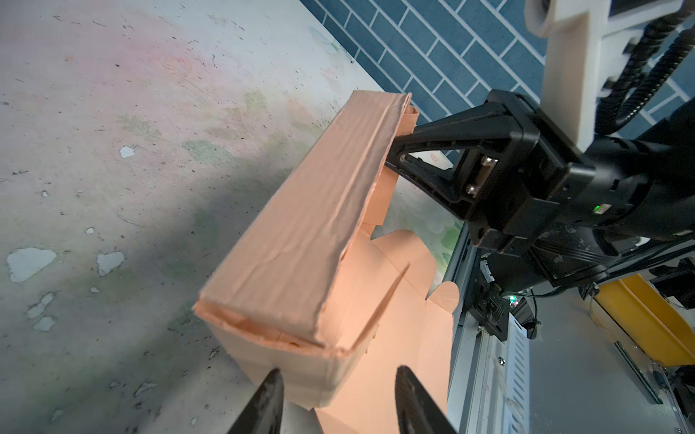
Along the camera's viewing axis, the spot at pixel (129,228) is 7.1 inches out.
In camera coordinates, the spot at pixel (591,177) has a depth of 4.9 inches.
In this image, the depth of the spot at pixel (123,384) is roughly 5.6 inches.
Of the spot at pixel (275,203) and the spot at pixel (426,324), the camera is closer to the spot at pixel (275,203).
Of the pair the spot at pixel (556,176) and the spot at pixel (458,387), the one farther out is the spot at pixel (458,387).
